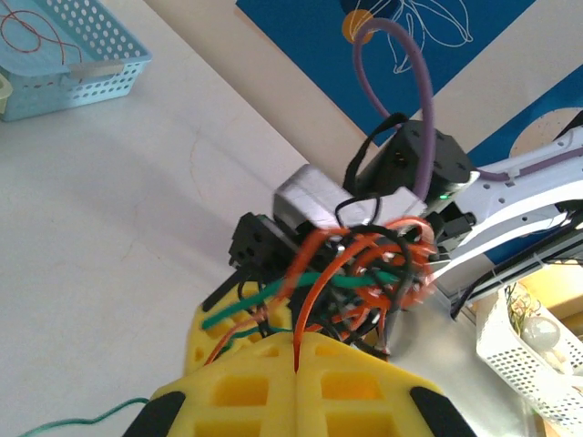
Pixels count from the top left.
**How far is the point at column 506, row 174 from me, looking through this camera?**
Estimated at 339 mm.

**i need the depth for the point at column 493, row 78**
Looks like 609 mm.

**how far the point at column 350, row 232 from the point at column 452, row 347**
~669 mm

